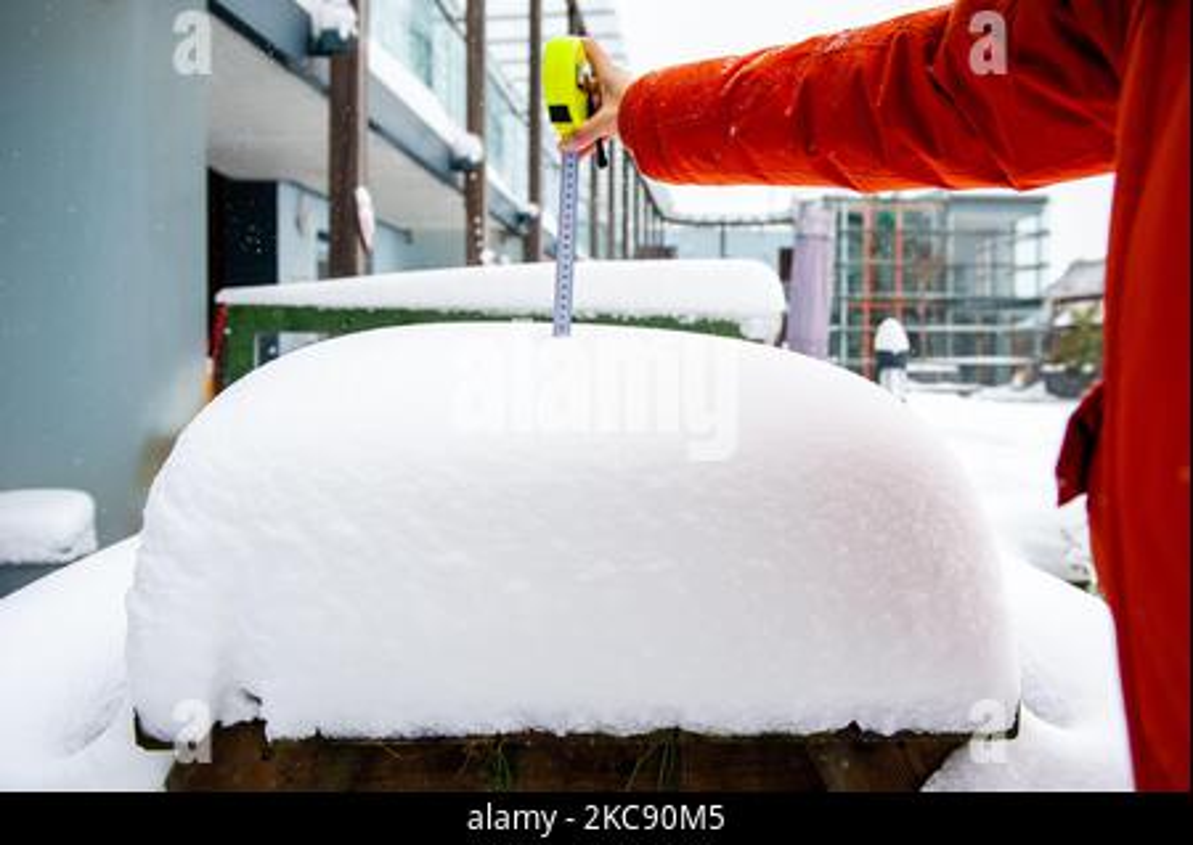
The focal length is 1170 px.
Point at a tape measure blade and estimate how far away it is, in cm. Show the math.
Pixel: (566, 245)
Opposite edges: (560, 335), (571, 154)
Size in the image = sqrt((571 - 560)**2 + (335 - 154)**2) = 181 px
Real size ~ 14.6 cm
Depth = focal length * real size / size in the image = 1170 * 14.6 / 181 = 94.4 cm
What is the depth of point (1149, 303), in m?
0.570
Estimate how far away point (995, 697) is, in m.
0.749
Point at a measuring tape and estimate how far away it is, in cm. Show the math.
Pixel: (566, 123)
Opposite edges: (566, 335), (568, 38)
Size in the image = sqrt((568 - 566)**2 + (335 - 38)**2) = 297 px
Real size ~ 22.8 cm
Depth = focal length * real size / size in the image = 1170 * 22.8 / 297 = 89.8 cm
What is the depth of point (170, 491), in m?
0.733
